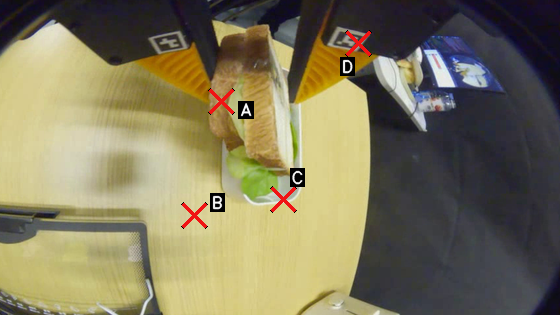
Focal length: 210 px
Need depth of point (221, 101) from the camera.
113 millimeters.
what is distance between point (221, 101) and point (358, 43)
80 millimeters.
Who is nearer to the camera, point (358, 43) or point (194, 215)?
Point (358, 43).
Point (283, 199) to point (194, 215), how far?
99 millimeters.
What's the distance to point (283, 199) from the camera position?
228 millimeters.
